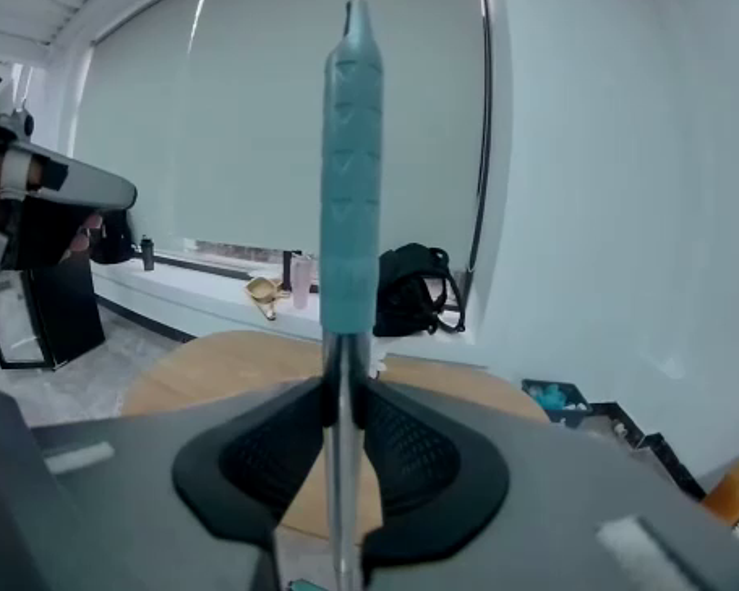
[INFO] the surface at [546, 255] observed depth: 80.8 centimetres.
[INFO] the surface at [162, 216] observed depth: 122.1 centimetres.
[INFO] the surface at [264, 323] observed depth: 108.8 centimetres.
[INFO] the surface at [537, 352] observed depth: 93.1 centimetres.
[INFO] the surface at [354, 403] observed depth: 10.3 centimetres.
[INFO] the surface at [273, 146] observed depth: 99.5 centimetres.
